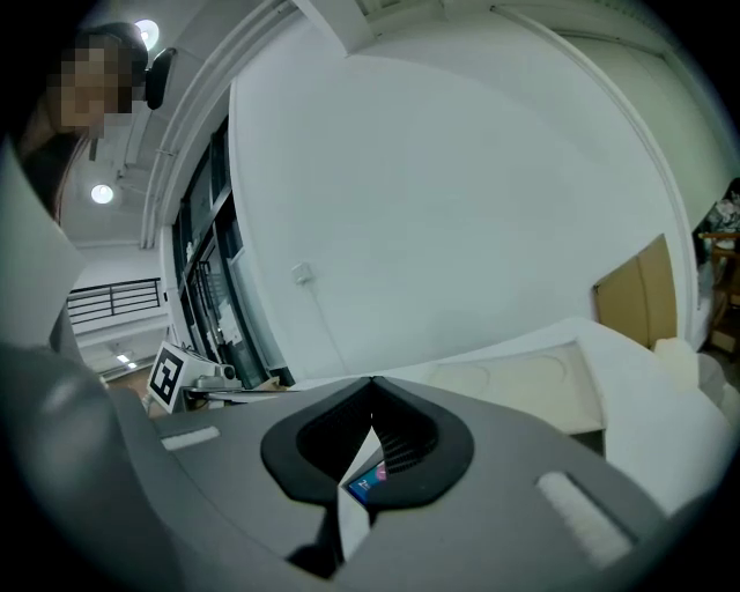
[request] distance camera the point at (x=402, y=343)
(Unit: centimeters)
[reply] I'd estimate 65.4 cm.
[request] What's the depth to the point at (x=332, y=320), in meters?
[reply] Close to 0.763 m.
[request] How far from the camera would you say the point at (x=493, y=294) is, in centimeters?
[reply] Somewhere near 52.0 cm.
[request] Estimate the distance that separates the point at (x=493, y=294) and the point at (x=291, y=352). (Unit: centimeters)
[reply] approx 97.1 cm
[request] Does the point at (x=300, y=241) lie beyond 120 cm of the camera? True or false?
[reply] False.
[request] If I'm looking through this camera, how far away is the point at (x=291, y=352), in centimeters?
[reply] Depth: 87.4 cm.
